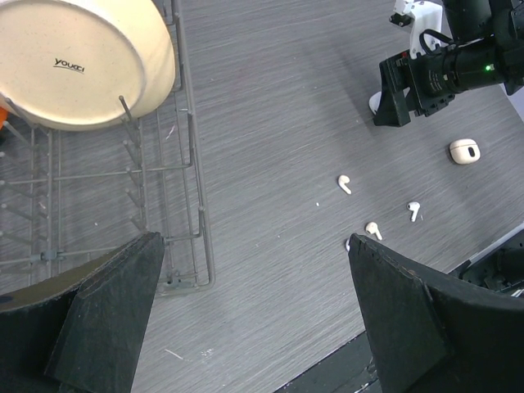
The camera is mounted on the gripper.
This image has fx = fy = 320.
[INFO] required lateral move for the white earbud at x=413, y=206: right
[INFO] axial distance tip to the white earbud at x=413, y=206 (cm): 23.8
